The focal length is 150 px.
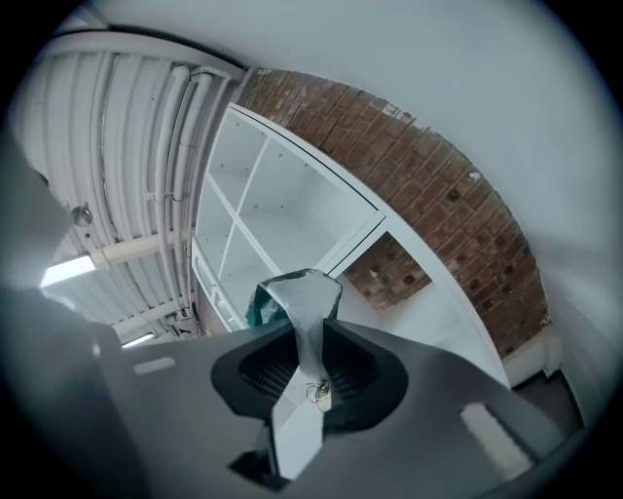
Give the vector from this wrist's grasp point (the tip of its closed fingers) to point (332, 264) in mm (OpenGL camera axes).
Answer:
(45, 18, -186)

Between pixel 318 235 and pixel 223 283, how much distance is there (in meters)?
0.517

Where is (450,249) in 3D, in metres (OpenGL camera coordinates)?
(0.457, -0.010, -0.386)

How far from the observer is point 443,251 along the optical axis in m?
0.400

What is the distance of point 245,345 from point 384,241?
52.1 centimetres

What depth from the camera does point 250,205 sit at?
43.2 cm

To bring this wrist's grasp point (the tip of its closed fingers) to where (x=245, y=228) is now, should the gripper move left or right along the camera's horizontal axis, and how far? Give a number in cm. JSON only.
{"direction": "left", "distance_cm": 19.7}

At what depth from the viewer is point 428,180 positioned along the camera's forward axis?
0.376m

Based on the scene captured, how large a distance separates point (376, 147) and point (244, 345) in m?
0.598

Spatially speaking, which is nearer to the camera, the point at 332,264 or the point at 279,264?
the point at 332,264

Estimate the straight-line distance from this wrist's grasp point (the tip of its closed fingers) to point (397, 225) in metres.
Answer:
0.199

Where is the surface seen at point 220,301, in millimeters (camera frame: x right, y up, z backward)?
(-507, -298, -697)

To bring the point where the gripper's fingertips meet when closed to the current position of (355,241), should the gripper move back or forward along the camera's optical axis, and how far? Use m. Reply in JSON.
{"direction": "forward", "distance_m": 0.150}

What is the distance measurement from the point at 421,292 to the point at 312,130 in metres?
0.735

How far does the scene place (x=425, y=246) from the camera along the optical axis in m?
0.199

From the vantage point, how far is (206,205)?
2.009 ft

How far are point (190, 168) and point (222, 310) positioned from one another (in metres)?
1.083

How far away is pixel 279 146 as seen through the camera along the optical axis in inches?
13.17

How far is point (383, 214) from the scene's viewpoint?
22.2cm

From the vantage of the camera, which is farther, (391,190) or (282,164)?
(391,190)

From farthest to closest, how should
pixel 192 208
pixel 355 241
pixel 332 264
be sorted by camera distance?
pixel 192 208 > pixel 332 264 > pixel 355 241

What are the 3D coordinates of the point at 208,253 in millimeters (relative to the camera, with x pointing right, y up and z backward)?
(-566, -37, -698)

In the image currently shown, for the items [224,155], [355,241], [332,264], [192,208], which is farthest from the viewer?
[192,208]

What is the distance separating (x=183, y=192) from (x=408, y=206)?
4.982ft

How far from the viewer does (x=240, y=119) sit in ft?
1.356

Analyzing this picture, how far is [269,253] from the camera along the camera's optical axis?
0.397 metres

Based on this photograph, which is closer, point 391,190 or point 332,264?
point 332,264
